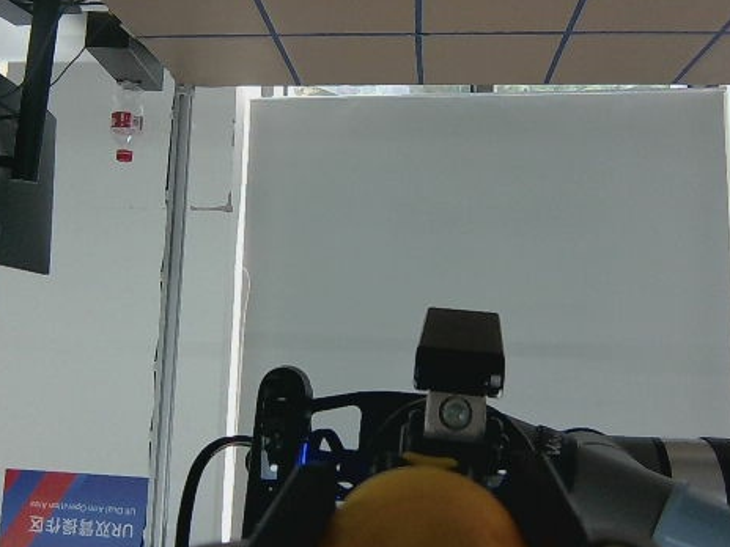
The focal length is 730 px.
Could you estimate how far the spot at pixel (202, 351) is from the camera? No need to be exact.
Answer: 8 ft
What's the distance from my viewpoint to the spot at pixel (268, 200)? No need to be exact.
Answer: 8 ft
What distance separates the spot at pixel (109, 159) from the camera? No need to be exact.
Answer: 8 ft
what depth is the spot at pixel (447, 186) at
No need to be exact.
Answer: 8 ft
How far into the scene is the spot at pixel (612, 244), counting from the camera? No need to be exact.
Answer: 8 ft
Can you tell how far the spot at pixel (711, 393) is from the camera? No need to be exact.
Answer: 8 ft
